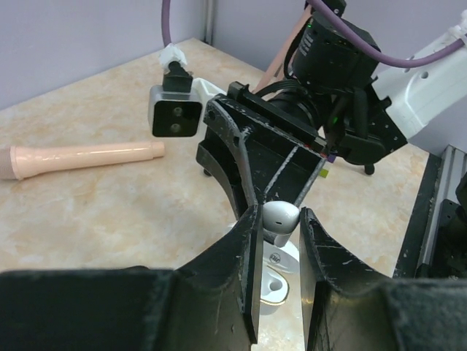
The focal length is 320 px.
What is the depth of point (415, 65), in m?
0.299
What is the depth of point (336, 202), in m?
0.566
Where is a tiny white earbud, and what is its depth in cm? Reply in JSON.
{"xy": [282, 213], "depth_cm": 14.1}
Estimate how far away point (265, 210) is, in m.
0.147
